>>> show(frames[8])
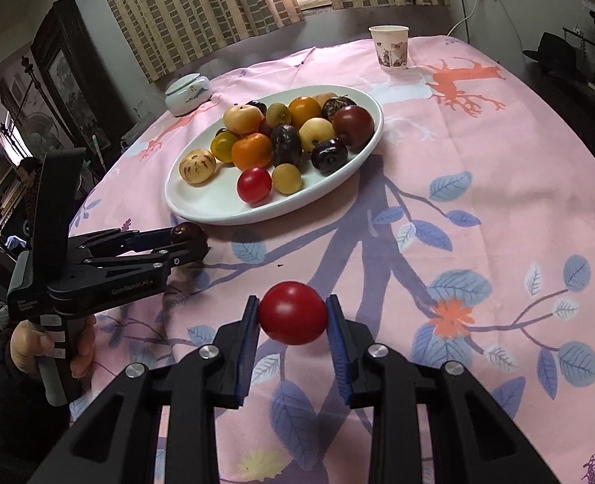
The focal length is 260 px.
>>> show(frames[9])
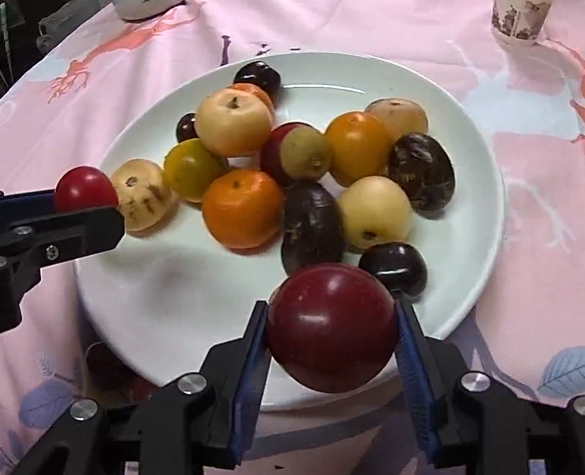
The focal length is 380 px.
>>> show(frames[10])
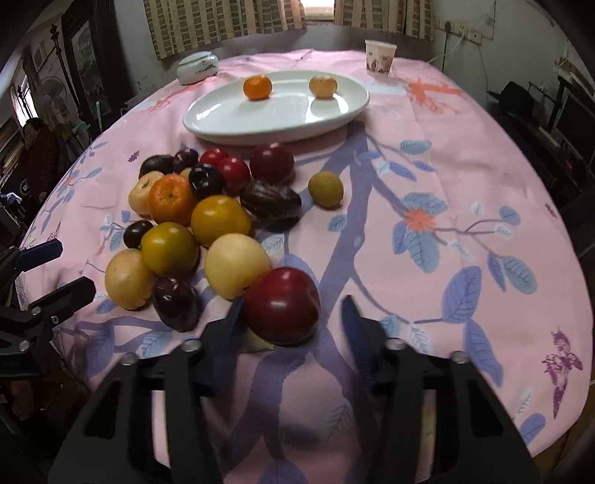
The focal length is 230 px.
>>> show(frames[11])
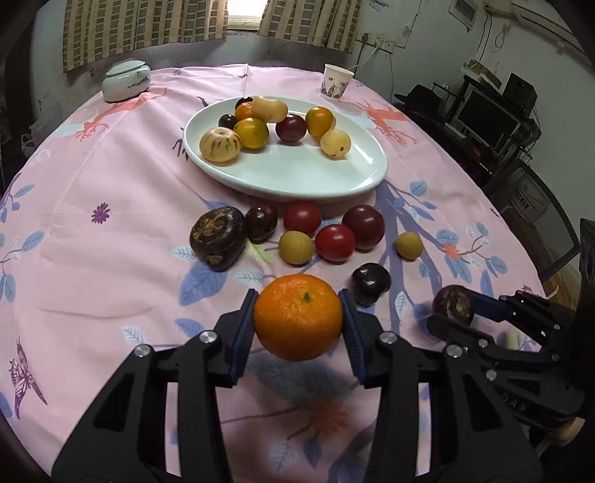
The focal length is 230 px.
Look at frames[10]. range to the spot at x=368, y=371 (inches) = 3
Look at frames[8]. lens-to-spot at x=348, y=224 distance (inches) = 8
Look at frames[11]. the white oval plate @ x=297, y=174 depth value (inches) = 10
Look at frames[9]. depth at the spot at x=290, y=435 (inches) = 6
